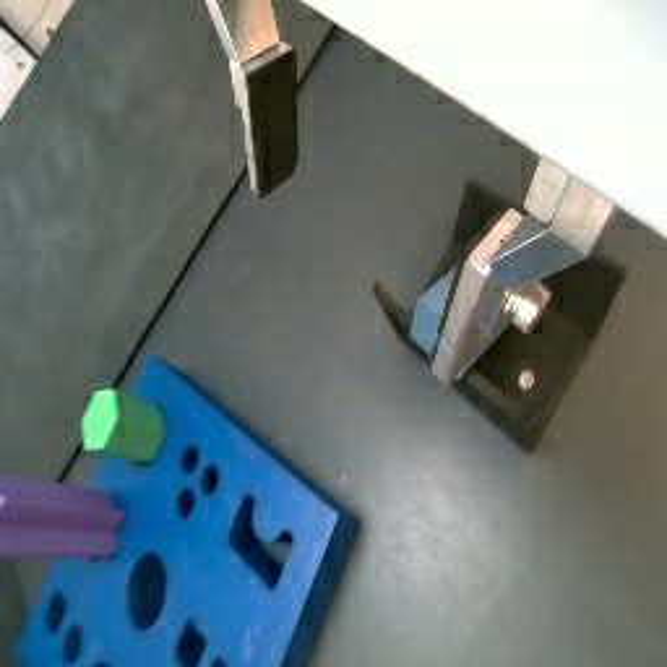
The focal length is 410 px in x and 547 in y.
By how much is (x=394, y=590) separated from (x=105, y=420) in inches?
9.57

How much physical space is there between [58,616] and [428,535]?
338 millimetres

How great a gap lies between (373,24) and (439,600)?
0.283 meters

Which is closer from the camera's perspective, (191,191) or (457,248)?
(457,248)

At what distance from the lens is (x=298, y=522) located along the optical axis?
288 mm

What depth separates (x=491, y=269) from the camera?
10.2 centimetres

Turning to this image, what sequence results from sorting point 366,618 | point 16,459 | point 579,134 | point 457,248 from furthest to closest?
point 16,459 → point 457,248 → point 366,618 → point 579,134

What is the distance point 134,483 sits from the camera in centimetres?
35.9

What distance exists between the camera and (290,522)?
29.0 centimetres

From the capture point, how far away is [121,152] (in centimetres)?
43.9

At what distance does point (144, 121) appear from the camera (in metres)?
0.440

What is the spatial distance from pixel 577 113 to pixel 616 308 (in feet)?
0.921

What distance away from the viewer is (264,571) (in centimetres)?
30.2

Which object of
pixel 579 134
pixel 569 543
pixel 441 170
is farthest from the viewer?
pixel 441 170

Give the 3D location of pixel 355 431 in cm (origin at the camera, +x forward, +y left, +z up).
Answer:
(34.2, -2.5, -6.0)

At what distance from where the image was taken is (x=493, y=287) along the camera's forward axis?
10.6cm

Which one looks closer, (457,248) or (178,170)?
(457,248)

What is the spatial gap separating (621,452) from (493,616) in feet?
0.382

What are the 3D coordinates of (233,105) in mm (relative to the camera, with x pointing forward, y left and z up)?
(460, 105, 196)

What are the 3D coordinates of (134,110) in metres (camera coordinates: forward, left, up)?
(0.436, 0.206, 0.183)

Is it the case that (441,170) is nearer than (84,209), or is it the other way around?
(441,170)

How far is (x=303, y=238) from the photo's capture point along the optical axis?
0.419 metres

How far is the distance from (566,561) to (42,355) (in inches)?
20.08
